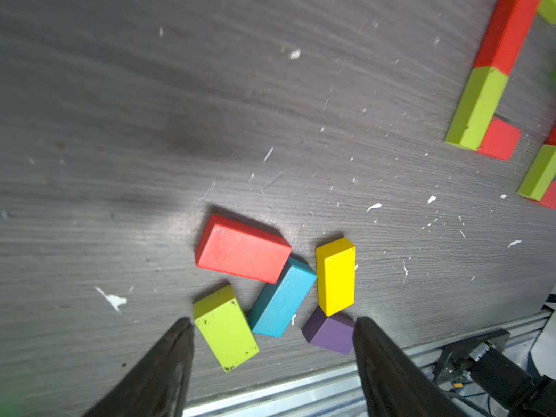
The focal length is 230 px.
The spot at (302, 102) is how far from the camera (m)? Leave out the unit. 0.149
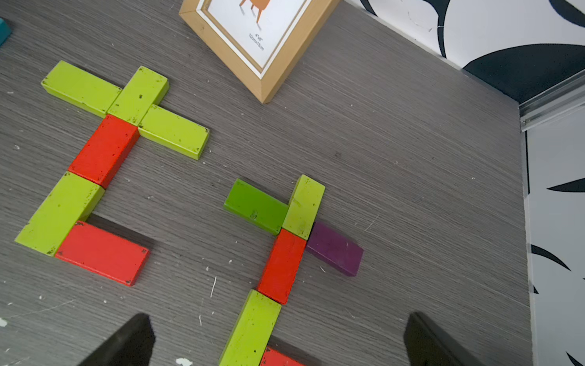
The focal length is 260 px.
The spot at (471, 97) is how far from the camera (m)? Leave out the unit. 0.436
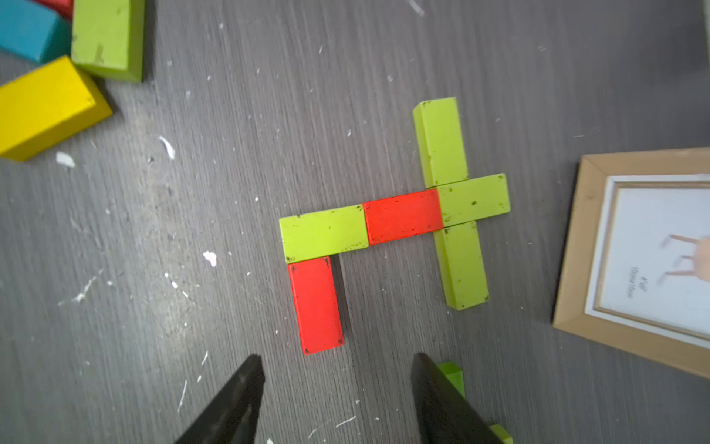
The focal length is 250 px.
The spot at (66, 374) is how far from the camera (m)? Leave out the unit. 0.161
